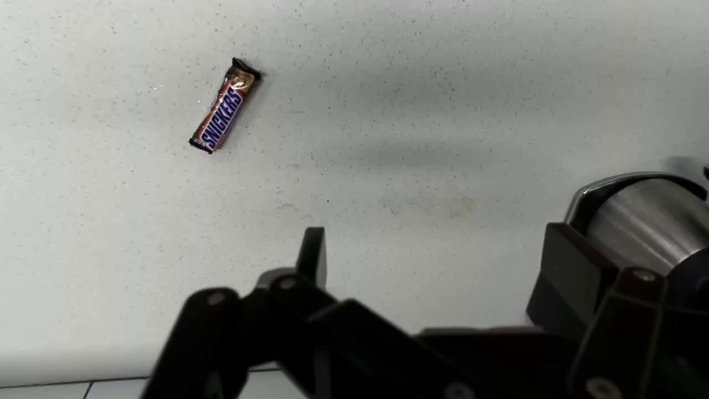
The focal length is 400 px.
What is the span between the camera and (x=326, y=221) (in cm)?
56.1

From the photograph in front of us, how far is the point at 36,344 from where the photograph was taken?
61.3cm

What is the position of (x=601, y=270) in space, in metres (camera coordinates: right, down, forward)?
(0.071, 0.022, 0.118)

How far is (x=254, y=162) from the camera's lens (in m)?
0.504

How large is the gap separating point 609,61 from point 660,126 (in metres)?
0.137

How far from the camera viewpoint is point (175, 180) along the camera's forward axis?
50.6 centimetres

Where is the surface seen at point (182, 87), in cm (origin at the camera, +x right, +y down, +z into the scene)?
(-19.5, -11.9, 44.8)

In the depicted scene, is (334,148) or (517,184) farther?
(517,184)

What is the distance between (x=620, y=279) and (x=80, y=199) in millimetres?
572

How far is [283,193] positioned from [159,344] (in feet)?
1.128

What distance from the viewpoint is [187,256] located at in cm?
56.4

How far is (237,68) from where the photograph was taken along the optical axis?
42.9 centimetres

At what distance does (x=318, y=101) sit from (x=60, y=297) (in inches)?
18.35

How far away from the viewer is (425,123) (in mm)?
504

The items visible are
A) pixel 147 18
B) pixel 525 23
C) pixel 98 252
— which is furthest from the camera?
pixel 98 252

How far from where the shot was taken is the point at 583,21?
0.465 metres

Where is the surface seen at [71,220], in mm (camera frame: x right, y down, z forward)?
(-366, 33, 516)

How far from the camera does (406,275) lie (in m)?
0.631

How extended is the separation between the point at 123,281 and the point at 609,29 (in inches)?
27.90

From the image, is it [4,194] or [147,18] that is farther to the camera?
[4,194]

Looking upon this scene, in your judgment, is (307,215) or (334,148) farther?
(307,215)

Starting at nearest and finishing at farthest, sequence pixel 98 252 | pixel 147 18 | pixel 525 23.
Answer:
pixel 147 18, pixel 525 23, pixel 98 252

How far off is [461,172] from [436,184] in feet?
0.121
